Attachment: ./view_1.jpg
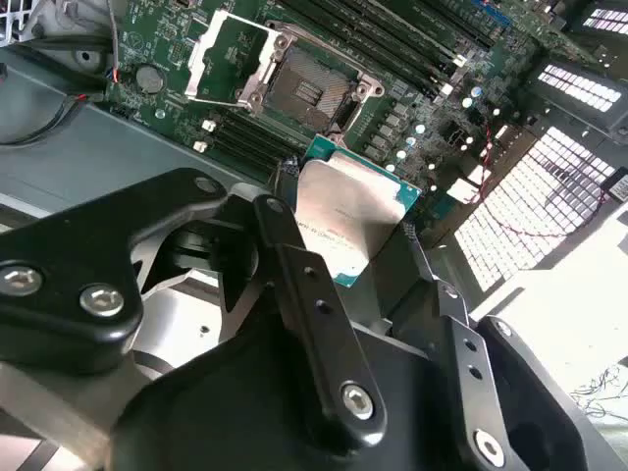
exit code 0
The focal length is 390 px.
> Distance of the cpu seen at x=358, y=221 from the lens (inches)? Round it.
6 inches
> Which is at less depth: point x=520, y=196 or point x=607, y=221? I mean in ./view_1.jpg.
Point x=607, y=221
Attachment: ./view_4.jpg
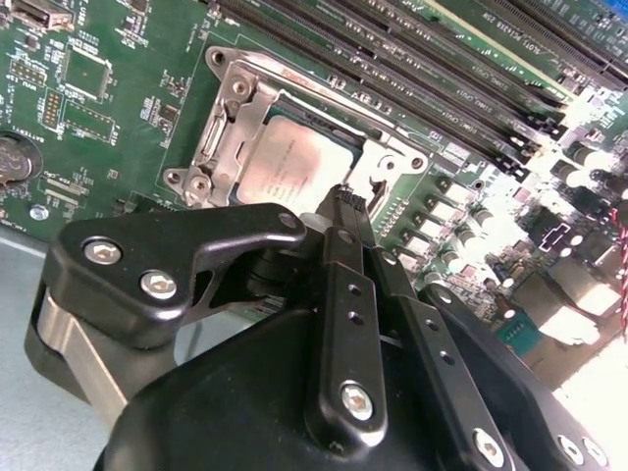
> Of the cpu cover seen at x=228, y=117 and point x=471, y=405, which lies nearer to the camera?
Point x=471, y=405
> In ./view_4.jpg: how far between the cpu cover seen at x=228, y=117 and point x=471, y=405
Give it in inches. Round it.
5 inches
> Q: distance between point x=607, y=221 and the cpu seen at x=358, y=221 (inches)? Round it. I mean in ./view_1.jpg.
6 inches
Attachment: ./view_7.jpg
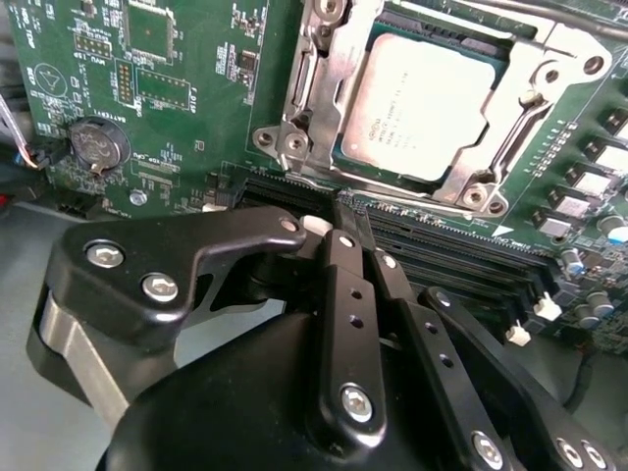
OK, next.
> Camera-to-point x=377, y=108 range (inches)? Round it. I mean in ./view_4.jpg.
6 inches
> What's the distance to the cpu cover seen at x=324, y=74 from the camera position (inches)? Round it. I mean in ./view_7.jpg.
5 inches
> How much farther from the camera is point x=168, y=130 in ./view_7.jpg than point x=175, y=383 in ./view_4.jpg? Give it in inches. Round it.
4 inches
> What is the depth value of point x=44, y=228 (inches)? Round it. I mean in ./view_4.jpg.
7 inches
